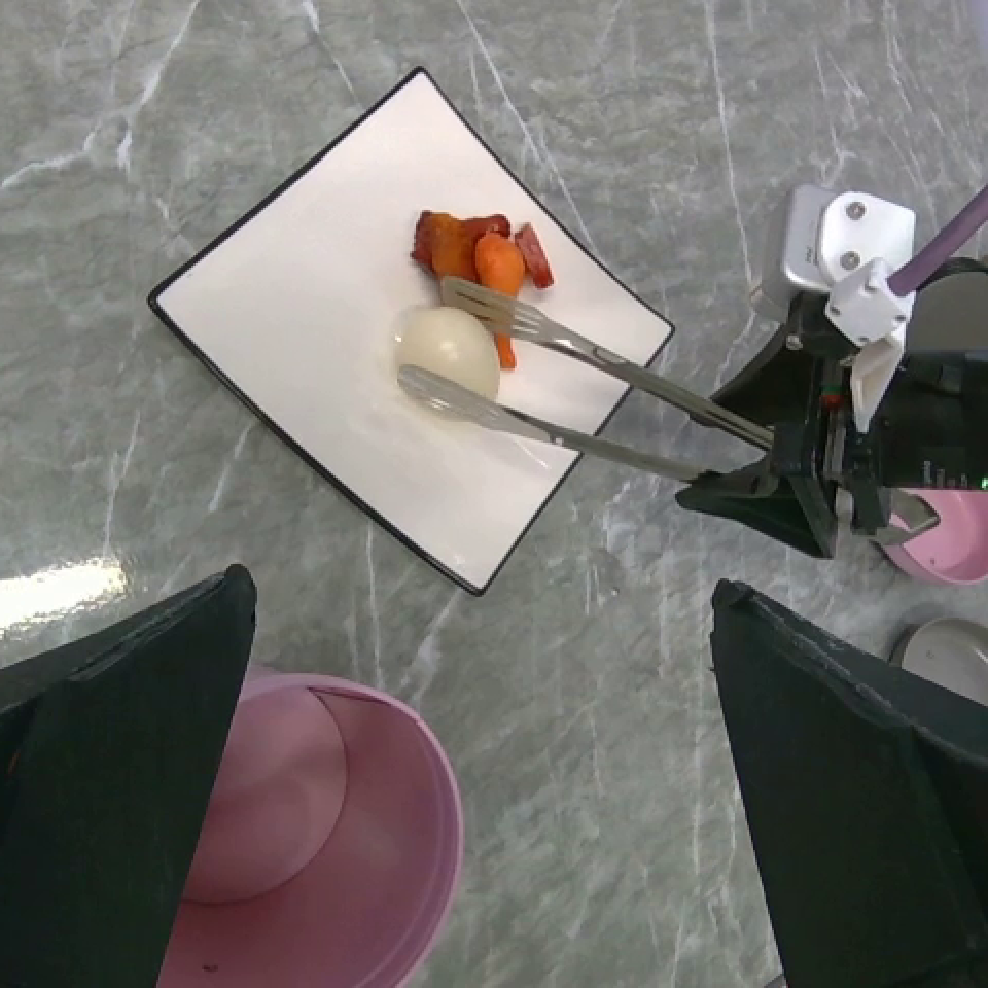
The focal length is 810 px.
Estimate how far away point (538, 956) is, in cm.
42.3
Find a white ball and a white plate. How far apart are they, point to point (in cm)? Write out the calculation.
White ball: pixel (443, 340), depth ≈ 41.1 cm
White plate: pixel (293, 299), depth ≈ 40.9 cm
Gap across the image ≈ 7.9 cm
Depth gap = 41.1 - 40.9 = 0.2 cm
Straight-line distance = sqrt(gap across the image^2 + depth gap^2) = sqrt(7.9^2 + 0.2^2) = 7.9 cm
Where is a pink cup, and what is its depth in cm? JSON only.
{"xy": [324, 873], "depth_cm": 35.1}
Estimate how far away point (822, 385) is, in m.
0.302
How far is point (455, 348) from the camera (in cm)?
41.3
